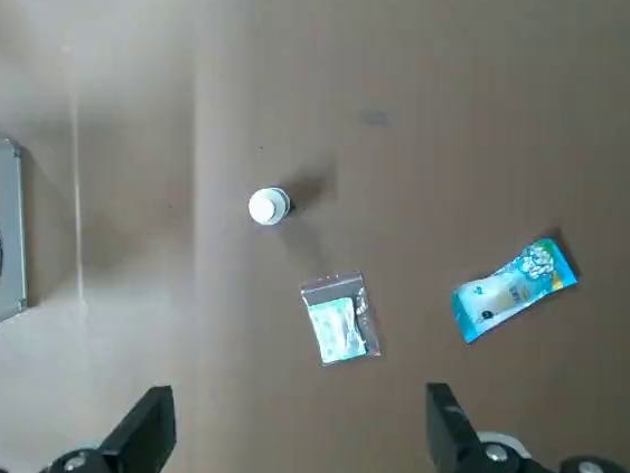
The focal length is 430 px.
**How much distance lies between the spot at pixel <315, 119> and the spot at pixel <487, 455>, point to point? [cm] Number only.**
53.9

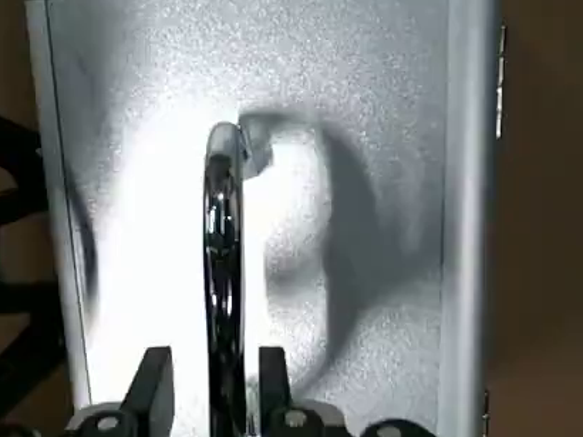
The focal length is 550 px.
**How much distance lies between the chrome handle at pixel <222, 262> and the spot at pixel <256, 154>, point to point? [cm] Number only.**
5.1

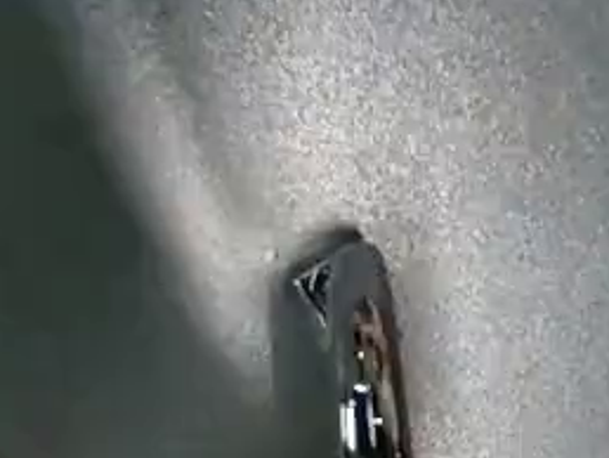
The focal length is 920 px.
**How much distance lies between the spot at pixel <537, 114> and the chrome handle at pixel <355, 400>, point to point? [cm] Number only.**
6.7

